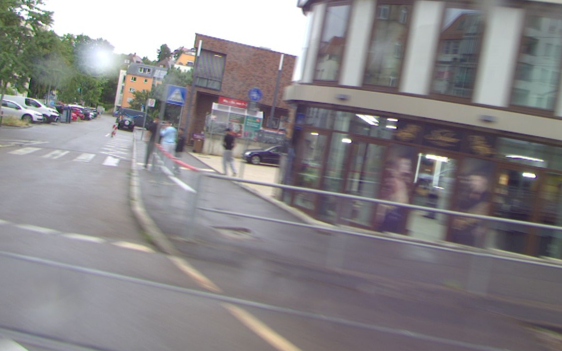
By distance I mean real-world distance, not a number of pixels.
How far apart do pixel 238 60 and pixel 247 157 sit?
44.6 feet

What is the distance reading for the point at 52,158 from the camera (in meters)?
17.3

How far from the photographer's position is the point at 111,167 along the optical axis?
1715 centimetres

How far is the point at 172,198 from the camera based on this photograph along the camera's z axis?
33.9ft

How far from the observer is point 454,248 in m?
8.78

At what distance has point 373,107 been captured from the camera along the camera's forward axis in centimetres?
1134

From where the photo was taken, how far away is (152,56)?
15960 millimetres

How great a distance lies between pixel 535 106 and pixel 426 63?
2.65 m

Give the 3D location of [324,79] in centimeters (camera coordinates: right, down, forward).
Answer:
(118, -250, 1252)

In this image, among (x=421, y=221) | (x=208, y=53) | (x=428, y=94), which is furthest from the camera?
(x=208, y=53)

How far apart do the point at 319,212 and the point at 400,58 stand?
466 centimetres

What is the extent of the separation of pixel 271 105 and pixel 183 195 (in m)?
30.6

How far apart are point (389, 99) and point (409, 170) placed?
5.73 feet

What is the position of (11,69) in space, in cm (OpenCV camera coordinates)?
(-1597, -617, 2951)

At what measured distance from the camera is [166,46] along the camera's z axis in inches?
633

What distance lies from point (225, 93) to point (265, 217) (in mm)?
31898

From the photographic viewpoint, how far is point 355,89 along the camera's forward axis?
11896 millimetres

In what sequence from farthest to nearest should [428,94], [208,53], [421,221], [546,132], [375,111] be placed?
[208,53] → [421,221] → [375,111] → [428,94] → [546,132]

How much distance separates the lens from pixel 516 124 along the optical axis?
9.94m

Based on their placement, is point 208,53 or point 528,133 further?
point 208,53

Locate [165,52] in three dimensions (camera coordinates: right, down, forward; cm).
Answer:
(-385, -400, 1609)

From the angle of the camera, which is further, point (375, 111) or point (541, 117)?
point (375, 111)

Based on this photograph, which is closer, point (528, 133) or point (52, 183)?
point (528, 133)
